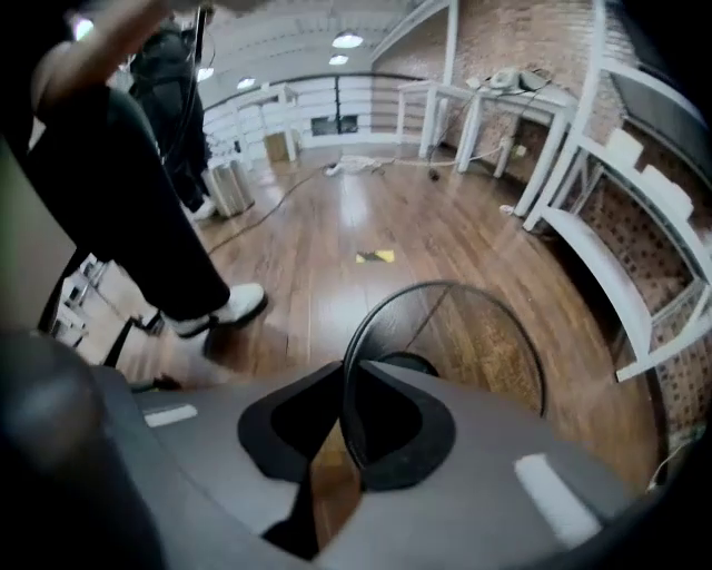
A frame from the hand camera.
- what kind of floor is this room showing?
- It's a shiny brown wood-plank floor.
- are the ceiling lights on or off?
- switched on
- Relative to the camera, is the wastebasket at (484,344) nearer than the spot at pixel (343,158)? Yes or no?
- Yes.
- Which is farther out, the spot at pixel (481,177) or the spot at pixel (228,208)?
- The spot at pixel (481,177).
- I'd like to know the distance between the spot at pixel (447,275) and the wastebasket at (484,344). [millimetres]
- 231 mm.
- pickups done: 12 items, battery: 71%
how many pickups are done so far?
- 12 items have been picked up so far.
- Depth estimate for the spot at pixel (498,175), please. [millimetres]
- 1154 mm.
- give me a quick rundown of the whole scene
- Wide view of an indoor room with a brick wall, white tables and shelving on the right, and a railing at the back. Someone in dark trousers and white shoes is on the left. The gripper is at the bottom, with a round black-rimmed see-through object by its fingers.
